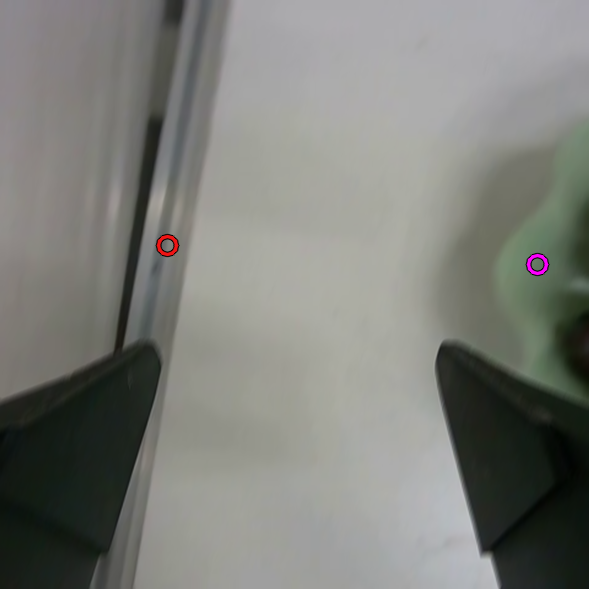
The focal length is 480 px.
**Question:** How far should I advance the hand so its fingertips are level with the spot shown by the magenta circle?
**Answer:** The spot shown by the magenta circle: 0.105 m.

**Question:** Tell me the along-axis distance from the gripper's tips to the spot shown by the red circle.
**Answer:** About 0.143 m.

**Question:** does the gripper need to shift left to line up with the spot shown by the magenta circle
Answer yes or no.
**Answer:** no

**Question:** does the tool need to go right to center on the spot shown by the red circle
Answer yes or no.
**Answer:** no

